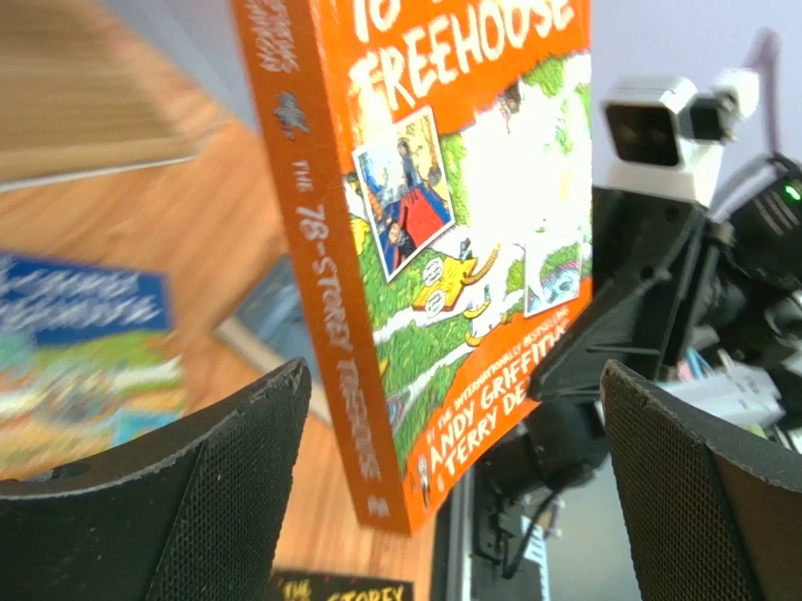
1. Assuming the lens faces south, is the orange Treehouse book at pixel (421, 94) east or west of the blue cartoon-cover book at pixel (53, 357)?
west
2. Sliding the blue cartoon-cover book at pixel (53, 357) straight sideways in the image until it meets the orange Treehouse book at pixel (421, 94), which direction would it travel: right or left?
right
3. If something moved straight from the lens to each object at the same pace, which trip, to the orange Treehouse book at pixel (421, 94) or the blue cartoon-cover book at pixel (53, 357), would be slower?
the blue cartoon-cover book
